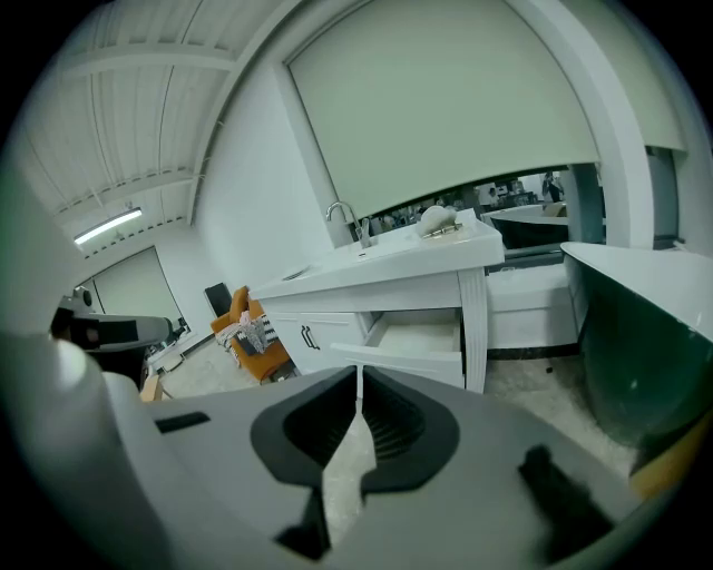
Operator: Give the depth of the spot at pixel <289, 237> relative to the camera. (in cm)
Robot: Roughly 122.9 cm from the viewpoint.
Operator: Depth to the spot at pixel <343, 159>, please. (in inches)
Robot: That's 36.9 in.
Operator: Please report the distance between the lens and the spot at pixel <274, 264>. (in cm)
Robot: Its depth is about 149.8 cm.
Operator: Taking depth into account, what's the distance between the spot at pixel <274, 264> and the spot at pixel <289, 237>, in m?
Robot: Around 0.412 m, point to point.
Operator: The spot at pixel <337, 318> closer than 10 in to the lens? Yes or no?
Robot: no
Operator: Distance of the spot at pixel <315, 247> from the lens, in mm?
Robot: Around 1121 mm.
